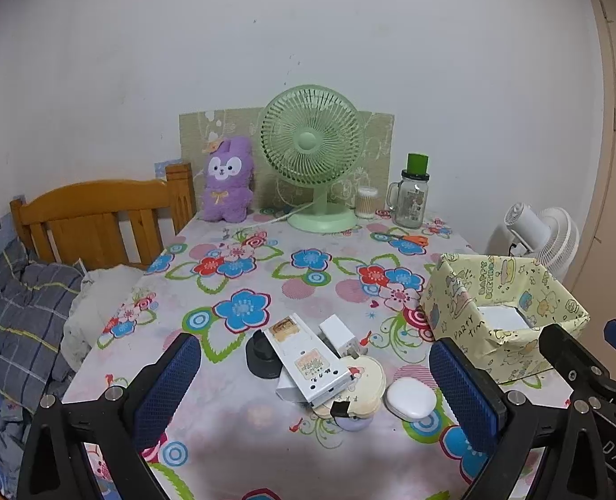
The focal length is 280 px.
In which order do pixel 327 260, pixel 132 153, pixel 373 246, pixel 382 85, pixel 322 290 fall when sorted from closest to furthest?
1. pixel 322 290
2. pixel 327 260
3. pixel 373 246
4. pixel 382 85
5. pixel 132 153

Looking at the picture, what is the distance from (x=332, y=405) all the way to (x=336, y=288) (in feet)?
0.734

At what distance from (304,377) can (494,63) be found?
97.7 cm

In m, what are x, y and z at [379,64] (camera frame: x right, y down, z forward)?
(0.190, -0.502, 0.602)

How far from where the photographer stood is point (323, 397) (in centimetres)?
20.7

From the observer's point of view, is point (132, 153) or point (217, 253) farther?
point (132, 153)

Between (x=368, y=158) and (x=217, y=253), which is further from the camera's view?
(x=368, y=158)

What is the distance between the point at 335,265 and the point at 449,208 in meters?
0.530

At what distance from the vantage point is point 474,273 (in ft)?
1.113

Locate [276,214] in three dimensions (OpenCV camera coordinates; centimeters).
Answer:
(-8.3, -9.5, 73.0)

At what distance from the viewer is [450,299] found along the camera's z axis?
0.289 m

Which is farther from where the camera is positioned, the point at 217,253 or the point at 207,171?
the point at 207,171

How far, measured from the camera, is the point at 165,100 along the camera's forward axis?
2.036 feet

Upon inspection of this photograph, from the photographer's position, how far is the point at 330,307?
1.291 feet

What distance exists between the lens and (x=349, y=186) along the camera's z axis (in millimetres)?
764

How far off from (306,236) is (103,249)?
29.22 inches

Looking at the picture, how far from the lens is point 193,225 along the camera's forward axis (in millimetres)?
661

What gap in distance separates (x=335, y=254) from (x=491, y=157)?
649 millimetres

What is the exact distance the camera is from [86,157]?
2.168 feet

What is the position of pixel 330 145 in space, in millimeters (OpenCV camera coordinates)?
(42, -201, 502)

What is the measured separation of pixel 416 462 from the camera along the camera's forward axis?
184 mm

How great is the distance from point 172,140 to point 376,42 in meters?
0.631

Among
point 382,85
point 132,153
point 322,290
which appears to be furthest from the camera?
point 132,153
